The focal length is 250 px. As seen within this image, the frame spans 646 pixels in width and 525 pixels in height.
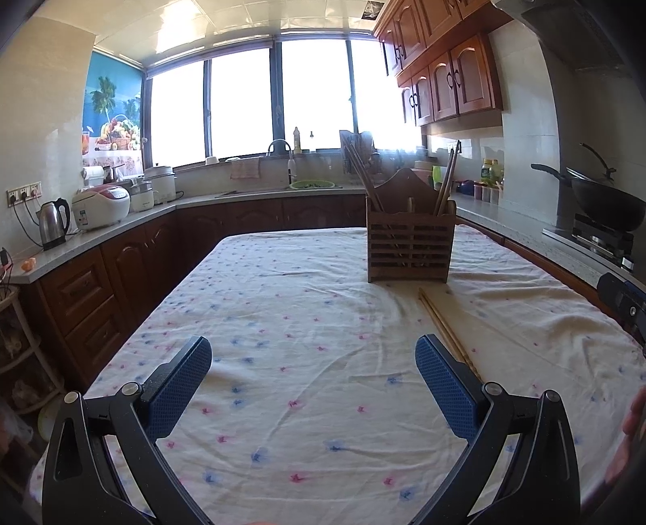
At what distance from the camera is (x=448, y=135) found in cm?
154.3

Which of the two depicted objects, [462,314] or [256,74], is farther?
[256,74]

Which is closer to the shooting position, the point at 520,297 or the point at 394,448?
the point at 394,448

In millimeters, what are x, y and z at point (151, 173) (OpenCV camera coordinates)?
(-1225, -706, 1538)

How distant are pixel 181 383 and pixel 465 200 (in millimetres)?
1295

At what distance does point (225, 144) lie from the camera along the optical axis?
6.667ft

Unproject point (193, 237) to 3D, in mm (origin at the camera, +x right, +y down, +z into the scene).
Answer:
(-761, -181, 1492)

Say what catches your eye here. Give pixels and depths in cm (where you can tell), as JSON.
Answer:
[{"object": "cloth-covered table", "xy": [282, 323], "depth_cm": 31.2}, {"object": "sink", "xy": [315, 185]}, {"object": "kettle", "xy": [51, 224]}, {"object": "slatted wooden utensil holder", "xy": [409, 250], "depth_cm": 38.2}]

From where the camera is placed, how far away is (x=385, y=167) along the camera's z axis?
1.78 meters

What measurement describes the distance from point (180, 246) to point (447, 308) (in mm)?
1609

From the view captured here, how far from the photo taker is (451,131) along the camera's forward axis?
1.47 meters

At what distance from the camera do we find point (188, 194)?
1928 millimetres

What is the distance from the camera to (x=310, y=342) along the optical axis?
27.5 cm

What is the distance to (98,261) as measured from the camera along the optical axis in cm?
75.8

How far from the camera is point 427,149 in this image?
75.03 inches

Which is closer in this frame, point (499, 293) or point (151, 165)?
point (499, 293)

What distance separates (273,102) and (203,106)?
0.69 m

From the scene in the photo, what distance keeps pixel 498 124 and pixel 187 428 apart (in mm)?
1660
